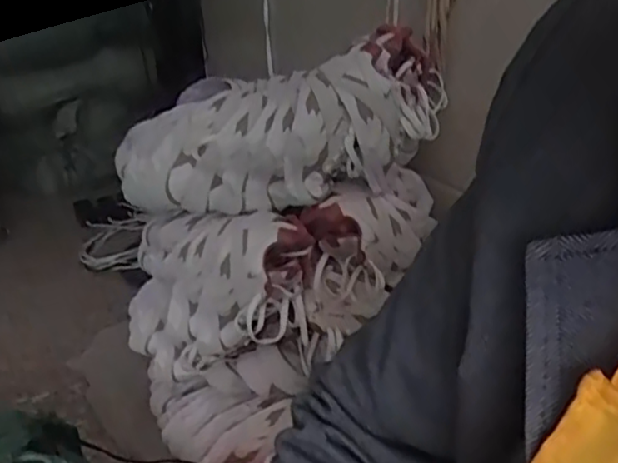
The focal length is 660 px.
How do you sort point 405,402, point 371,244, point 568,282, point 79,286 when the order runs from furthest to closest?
point 79,286 → point 371,244 → point 405,402 → point 568,282

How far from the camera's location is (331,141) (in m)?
0.719

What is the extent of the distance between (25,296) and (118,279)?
0.150 m

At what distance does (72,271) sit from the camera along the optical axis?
110.7 cm

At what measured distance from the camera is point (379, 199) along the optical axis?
769 mm

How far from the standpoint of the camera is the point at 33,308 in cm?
107.6

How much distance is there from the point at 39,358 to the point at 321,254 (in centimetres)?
59.5

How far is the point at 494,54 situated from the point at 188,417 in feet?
2.064

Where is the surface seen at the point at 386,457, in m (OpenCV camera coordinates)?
(0.043, 0.125, 0.366)

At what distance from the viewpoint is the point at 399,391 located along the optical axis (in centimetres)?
34.3

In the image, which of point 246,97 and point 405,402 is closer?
point 405,402

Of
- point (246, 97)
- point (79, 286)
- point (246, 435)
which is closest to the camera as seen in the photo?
point (246, 97)

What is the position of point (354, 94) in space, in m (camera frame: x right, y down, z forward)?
(0.047, -0.143, 0.691)

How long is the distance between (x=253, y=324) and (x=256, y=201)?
0.485ft

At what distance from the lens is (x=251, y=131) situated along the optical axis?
69.9 cm

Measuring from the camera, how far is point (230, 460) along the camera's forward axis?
87.4 cm

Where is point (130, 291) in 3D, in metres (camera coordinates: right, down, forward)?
(-0.311, 0.104, 1.150)

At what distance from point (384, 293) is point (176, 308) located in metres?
0.253

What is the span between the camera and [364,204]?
0.762 meters

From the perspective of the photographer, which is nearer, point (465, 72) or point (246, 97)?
point (246, 97)

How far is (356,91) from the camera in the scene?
2.267ft

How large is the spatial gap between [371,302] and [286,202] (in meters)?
0.169

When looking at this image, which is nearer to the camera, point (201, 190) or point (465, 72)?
point (201, 190)
